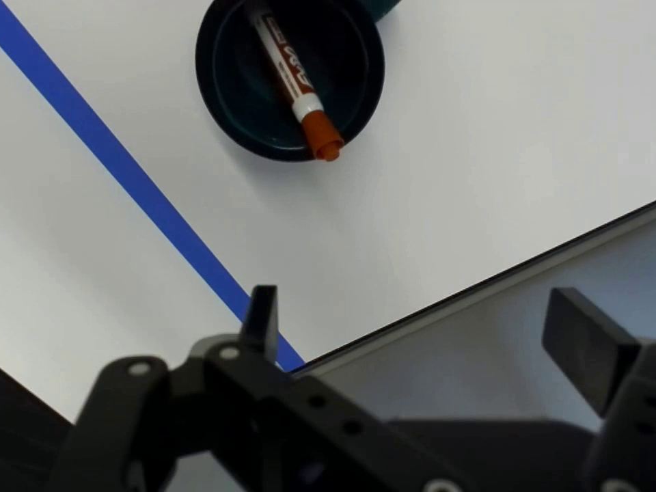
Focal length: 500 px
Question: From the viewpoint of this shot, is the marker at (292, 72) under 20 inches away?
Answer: yes

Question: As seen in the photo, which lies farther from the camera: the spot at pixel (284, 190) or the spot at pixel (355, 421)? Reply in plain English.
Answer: The more distant is the spot at pixel (284, 190).

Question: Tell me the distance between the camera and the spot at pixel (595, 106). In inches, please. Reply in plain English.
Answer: Around 15.1 inches.

